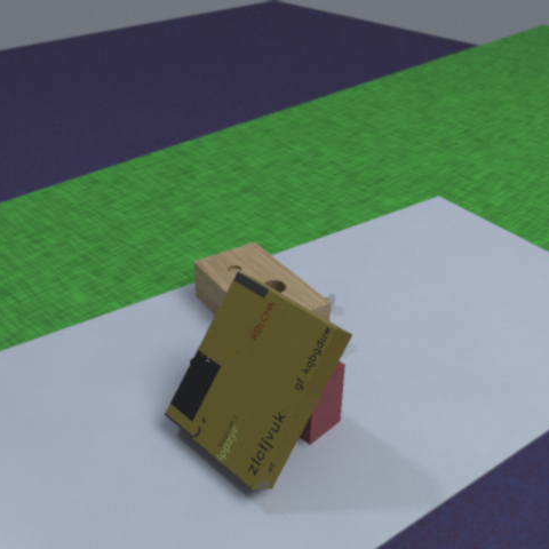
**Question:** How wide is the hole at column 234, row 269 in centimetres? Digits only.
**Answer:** 1.3

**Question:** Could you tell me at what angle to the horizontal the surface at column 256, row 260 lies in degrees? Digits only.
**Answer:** 0

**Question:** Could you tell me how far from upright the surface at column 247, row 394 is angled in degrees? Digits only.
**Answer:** 39

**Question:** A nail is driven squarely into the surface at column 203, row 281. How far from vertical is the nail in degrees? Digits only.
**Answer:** 90

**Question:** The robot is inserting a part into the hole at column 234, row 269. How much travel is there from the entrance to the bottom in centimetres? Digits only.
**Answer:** 0.3

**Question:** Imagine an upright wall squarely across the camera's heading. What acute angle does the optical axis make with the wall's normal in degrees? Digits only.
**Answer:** 33

